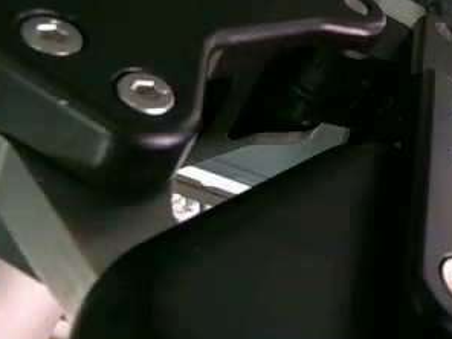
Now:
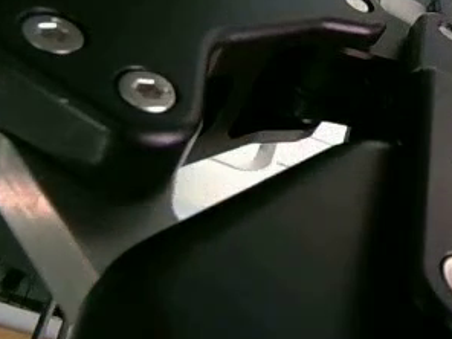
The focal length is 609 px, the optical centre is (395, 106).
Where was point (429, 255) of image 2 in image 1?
on the gripper
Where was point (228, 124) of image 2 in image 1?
on the gripper
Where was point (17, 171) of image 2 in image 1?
on the gripper
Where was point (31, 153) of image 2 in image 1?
on the gripper
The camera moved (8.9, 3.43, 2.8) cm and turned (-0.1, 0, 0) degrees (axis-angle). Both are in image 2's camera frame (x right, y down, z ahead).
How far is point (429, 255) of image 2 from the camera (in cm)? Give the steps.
Match in image 1: it moves with the camera, so can't triangulate
Depth ≈ 7.0 cm
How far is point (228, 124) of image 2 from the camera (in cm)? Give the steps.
Match in image 1: it moves with the camera, so can't triangulate
Depth ≈ 10.3 cm
